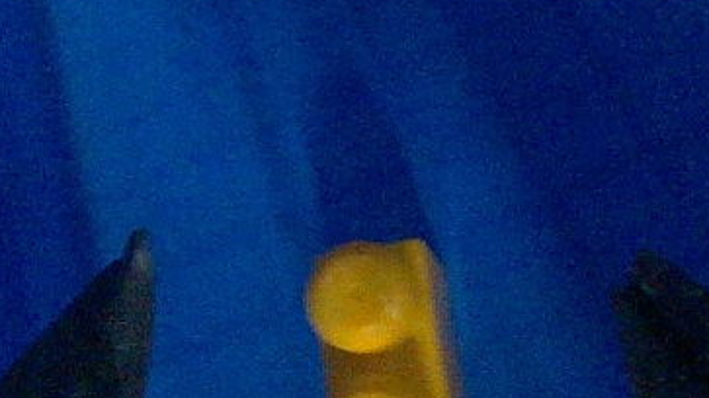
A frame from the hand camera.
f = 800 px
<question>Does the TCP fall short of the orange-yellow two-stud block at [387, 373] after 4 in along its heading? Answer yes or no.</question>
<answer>no</answer>
